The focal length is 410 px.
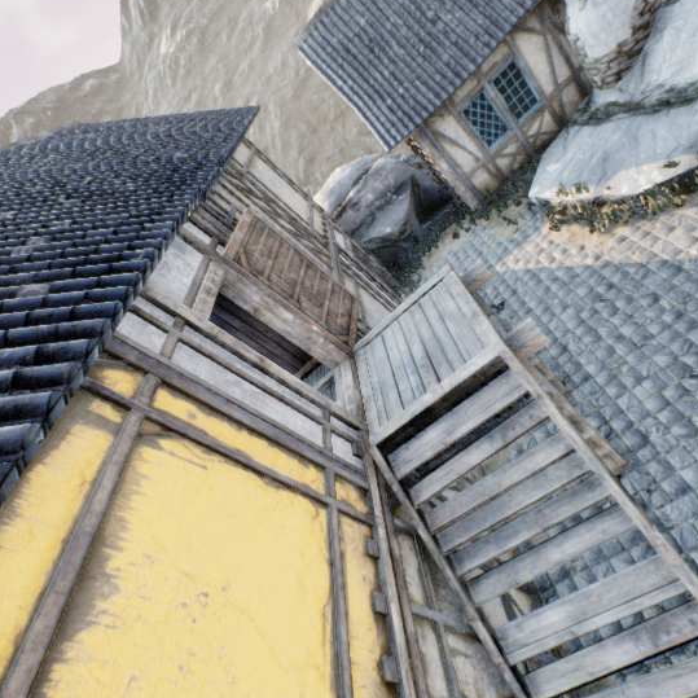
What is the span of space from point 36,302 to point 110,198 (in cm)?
227

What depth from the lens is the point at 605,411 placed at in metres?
6.01

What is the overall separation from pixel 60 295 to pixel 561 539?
13.8 feet

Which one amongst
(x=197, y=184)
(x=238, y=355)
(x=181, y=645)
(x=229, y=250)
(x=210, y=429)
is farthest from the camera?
(x=229, y=250)

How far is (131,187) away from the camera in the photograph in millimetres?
4517

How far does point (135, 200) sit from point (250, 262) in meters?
1.45

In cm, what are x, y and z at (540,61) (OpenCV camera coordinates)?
(439, -659, 924)

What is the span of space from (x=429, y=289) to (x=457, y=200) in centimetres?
812

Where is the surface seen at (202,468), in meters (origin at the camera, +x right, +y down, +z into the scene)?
(-1.01, 0.82, 2.90)

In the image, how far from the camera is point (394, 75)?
9479mm

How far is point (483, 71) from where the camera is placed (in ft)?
30.4

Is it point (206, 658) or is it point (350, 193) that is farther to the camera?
point (350, 193)

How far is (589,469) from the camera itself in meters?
3.49

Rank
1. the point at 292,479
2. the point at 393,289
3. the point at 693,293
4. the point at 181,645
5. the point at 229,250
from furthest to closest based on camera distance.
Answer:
the point at 393,289 > the point at 693,293 > the point at 229,250 > the point at 292,479 > the point at 181,645

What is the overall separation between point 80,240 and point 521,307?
7518 millimetres

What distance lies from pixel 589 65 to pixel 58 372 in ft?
36.7

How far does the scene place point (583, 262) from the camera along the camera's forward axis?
774 centimetres

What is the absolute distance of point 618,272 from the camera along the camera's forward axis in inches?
278

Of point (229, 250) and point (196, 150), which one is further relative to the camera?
point (196, 150)

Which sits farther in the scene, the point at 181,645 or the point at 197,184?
the point at 197,184

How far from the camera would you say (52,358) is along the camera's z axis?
2.00 meters

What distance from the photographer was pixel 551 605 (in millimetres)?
3636

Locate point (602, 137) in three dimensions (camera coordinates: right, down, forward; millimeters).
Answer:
(5323, -4432, 8516)
